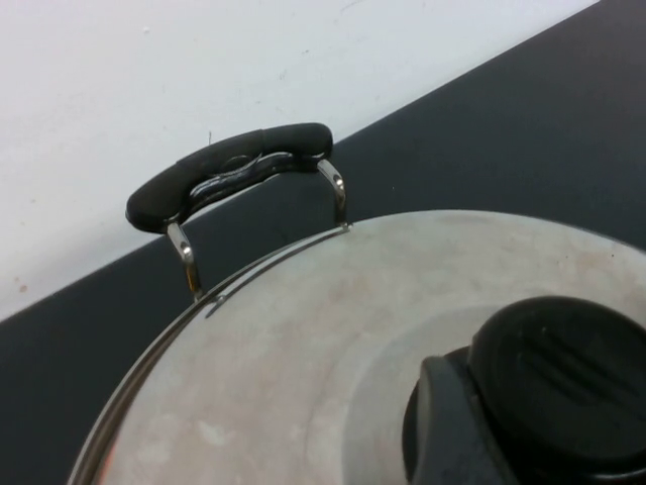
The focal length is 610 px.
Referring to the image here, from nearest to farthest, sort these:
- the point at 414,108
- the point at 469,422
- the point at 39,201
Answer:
the point at 469,422, the point at 39,201, the point at 414,108

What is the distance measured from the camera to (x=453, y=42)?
0.472m

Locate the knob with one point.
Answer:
(570,379)

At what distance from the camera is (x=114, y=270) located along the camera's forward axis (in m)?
0.405

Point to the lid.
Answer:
(303, 354)

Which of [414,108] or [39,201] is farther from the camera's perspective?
[414,108]

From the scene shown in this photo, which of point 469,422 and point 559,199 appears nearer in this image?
point 469,422

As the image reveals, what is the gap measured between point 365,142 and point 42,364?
268 millimetres

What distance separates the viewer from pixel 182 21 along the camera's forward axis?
32.4 centimetres

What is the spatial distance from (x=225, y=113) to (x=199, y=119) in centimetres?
1.8

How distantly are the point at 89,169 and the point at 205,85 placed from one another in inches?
3.25

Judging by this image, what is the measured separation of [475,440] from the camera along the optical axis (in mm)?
82

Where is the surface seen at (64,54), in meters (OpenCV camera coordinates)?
(-0.125, -0.096, 0.300)

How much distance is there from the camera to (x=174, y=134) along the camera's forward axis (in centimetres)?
36.8

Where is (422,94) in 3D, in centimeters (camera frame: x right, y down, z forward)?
(8.4, -12.7, 49.6)

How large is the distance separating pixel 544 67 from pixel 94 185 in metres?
0.388

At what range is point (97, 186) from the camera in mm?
363

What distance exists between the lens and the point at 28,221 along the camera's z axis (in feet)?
1.153

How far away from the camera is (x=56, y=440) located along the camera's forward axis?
32.0 centimetres
